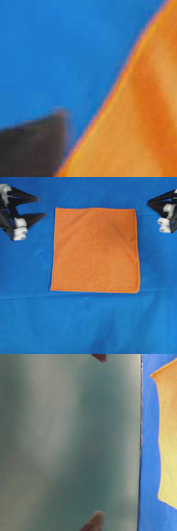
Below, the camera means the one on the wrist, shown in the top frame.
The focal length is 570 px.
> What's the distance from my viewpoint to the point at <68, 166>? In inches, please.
13.0 in from the camera.
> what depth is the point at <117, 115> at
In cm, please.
That's 35.2 cm.
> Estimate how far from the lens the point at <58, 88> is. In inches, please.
Close to 14.3 in.
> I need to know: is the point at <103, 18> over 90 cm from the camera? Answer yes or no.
No.
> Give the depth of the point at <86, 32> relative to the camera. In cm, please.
Estimated at 39.6 cm.
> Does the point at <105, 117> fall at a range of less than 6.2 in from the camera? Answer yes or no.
No.
